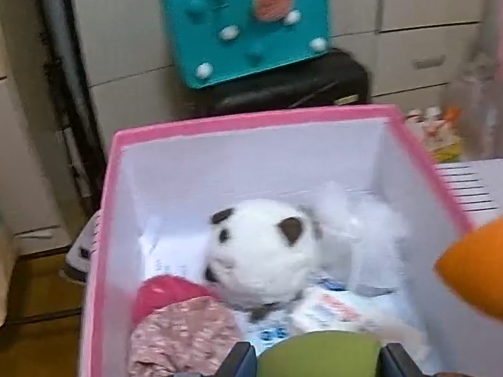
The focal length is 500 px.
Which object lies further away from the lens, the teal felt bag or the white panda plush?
the teal felt bag

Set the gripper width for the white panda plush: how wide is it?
7.5 cm

